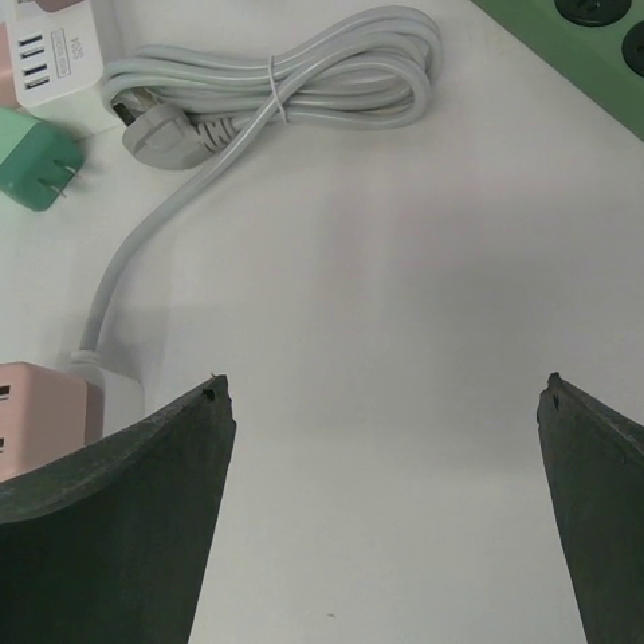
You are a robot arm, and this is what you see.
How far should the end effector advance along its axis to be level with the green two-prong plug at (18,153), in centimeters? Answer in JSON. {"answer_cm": 16.8}
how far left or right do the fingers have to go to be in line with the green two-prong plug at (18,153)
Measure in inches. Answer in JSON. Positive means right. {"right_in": -7.4}
